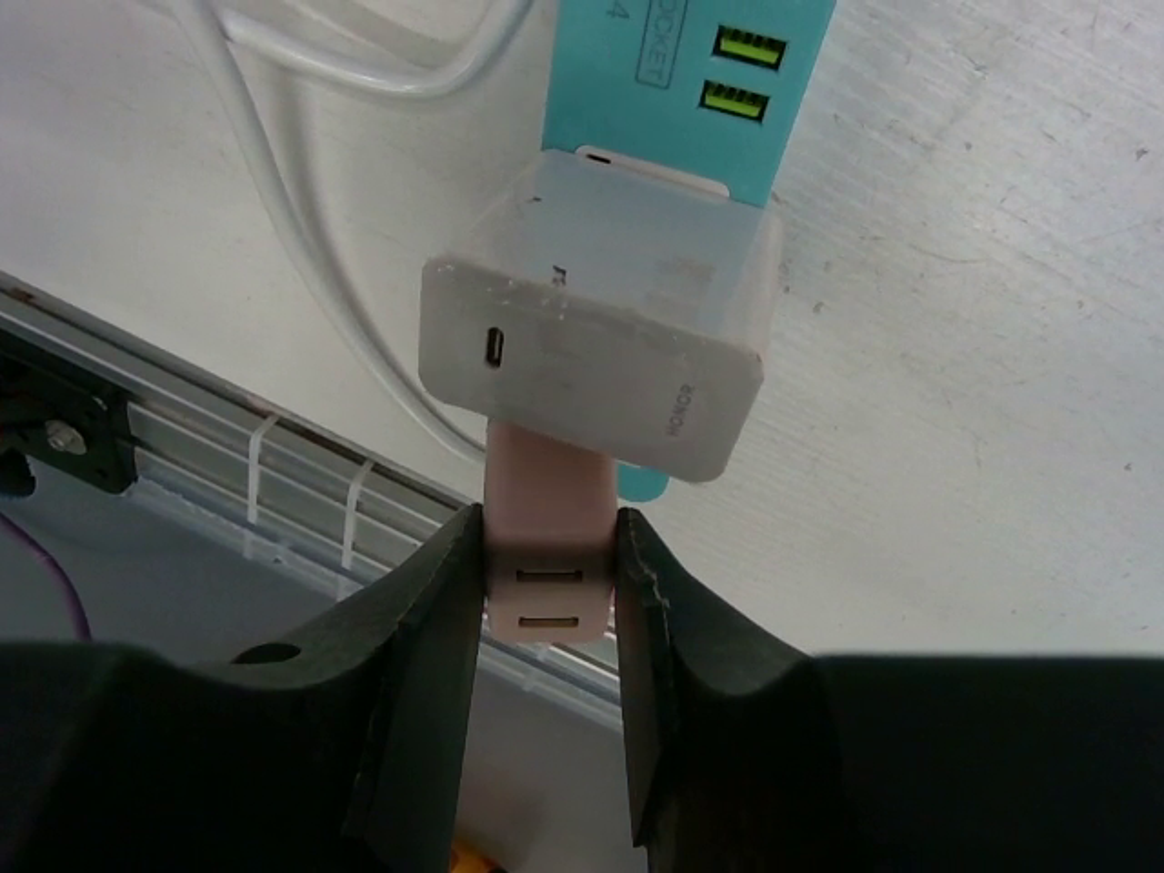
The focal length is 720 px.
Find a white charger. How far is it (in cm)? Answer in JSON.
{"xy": [595, 317], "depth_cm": 10.7}
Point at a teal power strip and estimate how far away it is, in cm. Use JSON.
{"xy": [688, 86], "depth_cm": 13.4}
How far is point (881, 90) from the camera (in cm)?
15.2
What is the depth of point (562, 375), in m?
0.115
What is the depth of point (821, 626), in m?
0.269
